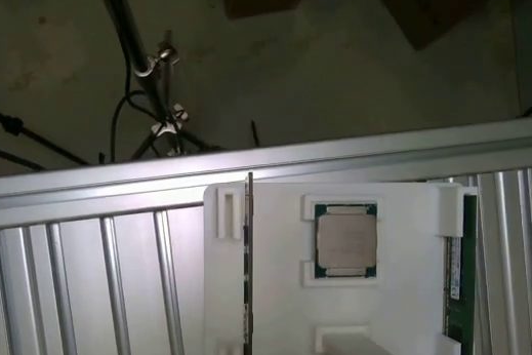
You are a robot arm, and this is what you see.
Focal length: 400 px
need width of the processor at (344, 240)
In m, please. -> ~0.044 metres.
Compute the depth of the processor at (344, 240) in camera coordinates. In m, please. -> ~0.284 metres.
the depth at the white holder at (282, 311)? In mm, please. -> ~295 millimetres.
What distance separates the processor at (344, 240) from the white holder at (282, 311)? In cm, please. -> ~6.8 centimetres.
